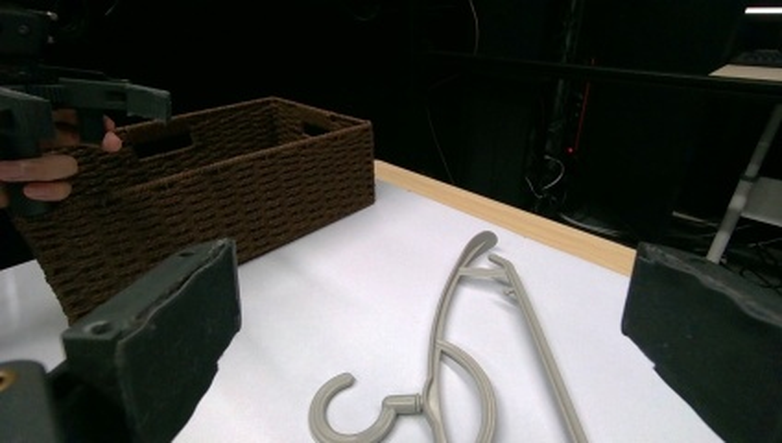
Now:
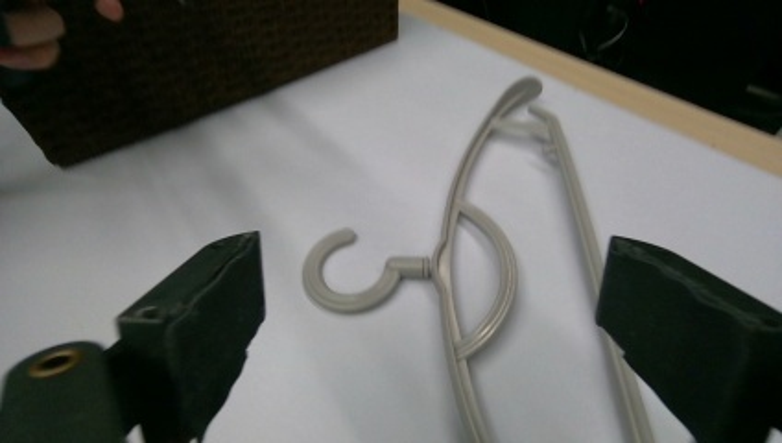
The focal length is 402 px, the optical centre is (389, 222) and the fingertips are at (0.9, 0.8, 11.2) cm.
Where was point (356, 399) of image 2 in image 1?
out of view
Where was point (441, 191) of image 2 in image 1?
[424, 331]
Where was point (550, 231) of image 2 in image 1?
[519, 363]
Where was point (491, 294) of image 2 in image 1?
[476, 424]
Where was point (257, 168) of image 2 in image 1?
[267, 319]
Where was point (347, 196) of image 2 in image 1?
[344, 342]
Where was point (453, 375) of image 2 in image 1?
out of view
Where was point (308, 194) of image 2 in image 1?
[311, 343]
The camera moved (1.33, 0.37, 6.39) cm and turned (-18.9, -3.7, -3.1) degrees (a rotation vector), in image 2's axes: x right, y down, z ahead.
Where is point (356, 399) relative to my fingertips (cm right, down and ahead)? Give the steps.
Same point in image 1: out of view, so can't triangulate
Estimated depth ≈ 21.1 cm
Right of the camera = (x - centre x) × depth / focal length = (356 - 389) × 21.1 / 402 = -1.7 cm
Down from the camera = (y - centre y) × depth / focal length = (399 - 222) × 21.1 / 402 = 9.3 cm
Offset = (right, down, depth) - fingertips = (-1.7, 9.3, 21.1) - (0.9, 0.8, 11.2) = (-2.6, 8.5, 9.9) cm
Is that point where the fingertips would close? no
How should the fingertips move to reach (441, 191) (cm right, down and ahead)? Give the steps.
Same point in image 1: (424, 331)
Lens distortion: small
Without the rotation = (424, 331) rotated by (18.9, 3.7, 3.1) degrees = (447, 198)
Shift in y = 198 - 191 = 7 px, too small to triangulate
Estimated depth ≈ 31.4 cm
Right of the camera = (x - centre x) × depth / focal length = (441 - 389) × 31.4 / 402 = 4.1 cm
Down from the camera = (y - centre y) × depth / focal length = (191 - 222) × 31.4 / 402 = -2.4 cm
Offset = (right, down, depth) - fingertips = (4.1, -2.4, 31.4) - (0.9, 0.8, 11.2) = (3.2, -3.2, 20.2) cm
Is that point where the fingertips would close? no
